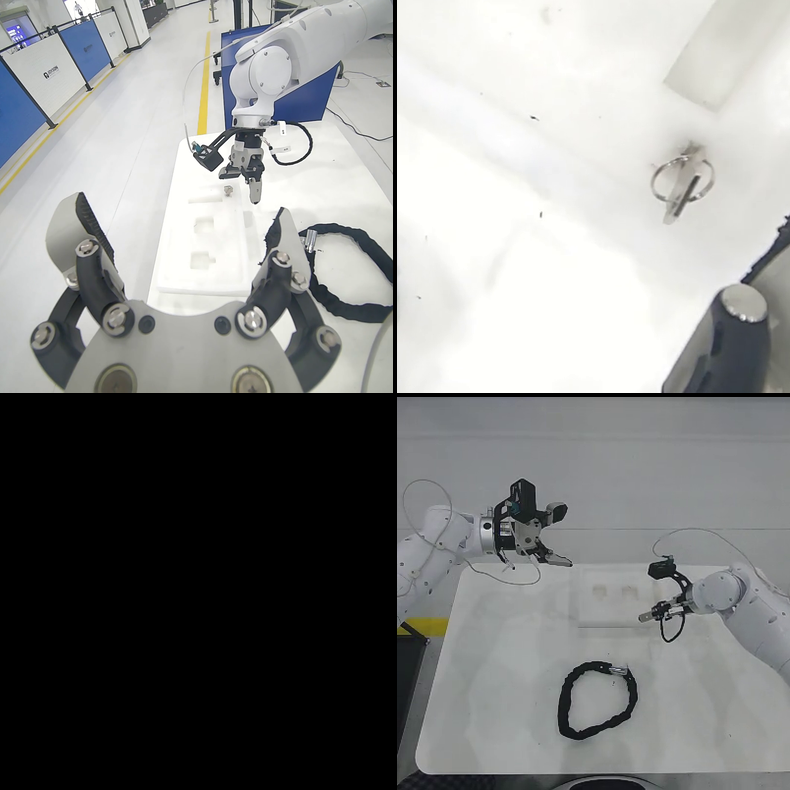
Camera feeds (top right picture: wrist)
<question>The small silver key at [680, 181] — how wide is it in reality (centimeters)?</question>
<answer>It's about 2.3 centimeters across.</answer>
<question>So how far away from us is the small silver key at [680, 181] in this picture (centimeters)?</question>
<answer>It's roughly 15.1 centimeters from the lens.</answer>
